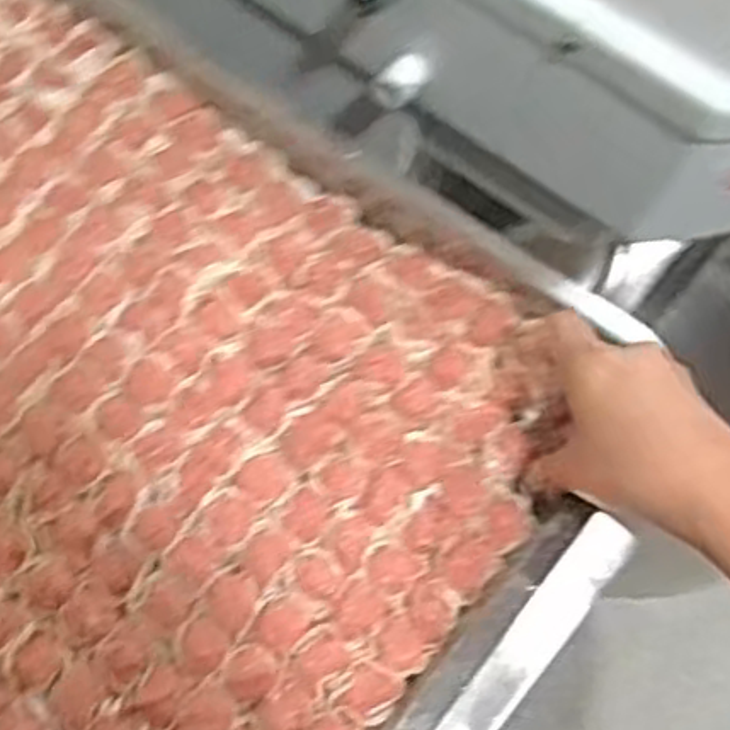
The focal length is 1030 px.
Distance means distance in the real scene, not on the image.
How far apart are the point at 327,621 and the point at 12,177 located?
1.002 ft

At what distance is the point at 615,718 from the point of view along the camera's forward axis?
4.286ft

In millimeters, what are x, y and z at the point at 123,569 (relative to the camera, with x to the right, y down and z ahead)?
(-117, 100, 487)

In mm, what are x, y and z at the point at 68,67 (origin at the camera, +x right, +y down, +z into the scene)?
(-175, -174, 615)

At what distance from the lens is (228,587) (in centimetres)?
49.2

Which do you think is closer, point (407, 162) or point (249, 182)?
point (249, 182)

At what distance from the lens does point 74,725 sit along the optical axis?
452 millimetres

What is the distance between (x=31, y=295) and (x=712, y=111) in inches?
14.68

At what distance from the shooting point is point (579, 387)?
485mm

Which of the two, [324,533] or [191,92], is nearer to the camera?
[324,533]

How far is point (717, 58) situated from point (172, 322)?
0.311 m

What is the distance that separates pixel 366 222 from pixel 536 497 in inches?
7.15

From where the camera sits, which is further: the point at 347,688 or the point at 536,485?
the point at 536,485

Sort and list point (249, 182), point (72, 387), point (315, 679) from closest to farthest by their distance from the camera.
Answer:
point (315, 679)
point (72, 387)
point (249, 182)

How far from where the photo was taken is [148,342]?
54.7 centimetres

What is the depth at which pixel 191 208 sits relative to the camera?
1.952ft

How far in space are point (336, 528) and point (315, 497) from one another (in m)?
0.019

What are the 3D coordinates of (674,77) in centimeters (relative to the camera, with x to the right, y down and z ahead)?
(15.6, -14.7, 61.9)

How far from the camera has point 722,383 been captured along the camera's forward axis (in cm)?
125.1

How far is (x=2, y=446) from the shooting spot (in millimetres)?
508

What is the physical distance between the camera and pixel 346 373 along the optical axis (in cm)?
55.5

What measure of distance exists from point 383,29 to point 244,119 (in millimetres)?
143

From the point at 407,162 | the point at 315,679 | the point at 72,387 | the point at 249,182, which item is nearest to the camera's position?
the point at 315,679
